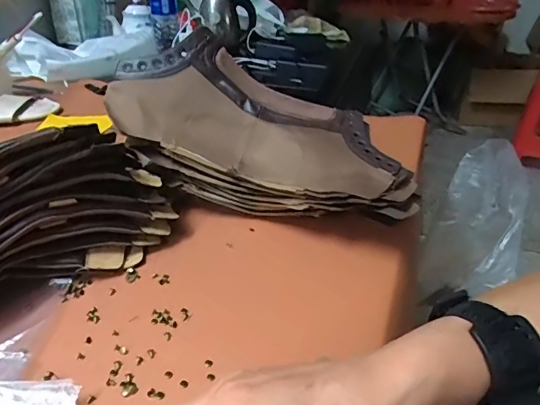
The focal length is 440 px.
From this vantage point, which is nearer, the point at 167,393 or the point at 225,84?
the point at 167,393

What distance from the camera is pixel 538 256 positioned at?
4.773 ft

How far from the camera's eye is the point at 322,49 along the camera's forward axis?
3.942ft

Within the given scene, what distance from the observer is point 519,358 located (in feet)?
0.750

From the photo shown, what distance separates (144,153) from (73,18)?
94.0 centimetres

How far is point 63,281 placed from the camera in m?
0.402

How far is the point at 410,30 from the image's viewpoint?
1.747 metres

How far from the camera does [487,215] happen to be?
78.3 centimetres

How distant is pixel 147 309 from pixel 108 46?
2.703ft

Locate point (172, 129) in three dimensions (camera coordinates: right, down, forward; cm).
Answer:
(-10.5, -7.8, 47.6)

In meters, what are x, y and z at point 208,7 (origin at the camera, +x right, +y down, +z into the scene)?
(-0.165, -0.522, 1.186)

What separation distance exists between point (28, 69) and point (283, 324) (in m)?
0.848

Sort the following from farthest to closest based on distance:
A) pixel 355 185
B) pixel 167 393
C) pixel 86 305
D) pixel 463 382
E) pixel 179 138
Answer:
pixel 179 138, pixel 355 185, pixel 86 305, pixel 167 393, pixel 463 382

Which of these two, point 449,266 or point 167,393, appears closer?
point 167,393

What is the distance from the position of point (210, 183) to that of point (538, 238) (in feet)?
4.523

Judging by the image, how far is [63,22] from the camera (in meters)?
1.233

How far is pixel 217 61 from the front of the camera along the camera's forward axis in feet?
1.633

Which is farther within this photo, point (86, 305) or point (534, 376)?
point (86, 305)

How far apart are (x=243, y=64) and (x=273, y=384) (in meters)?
0.956

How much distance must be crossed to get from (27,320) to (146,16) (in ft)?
3.150

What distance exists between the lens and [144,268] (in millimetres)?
432

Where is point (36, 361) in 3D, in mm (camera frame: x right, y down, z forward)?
(-176, 120, 334)

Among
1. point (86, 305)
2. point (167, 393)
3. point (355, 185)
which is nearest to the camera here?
point (167, 393)
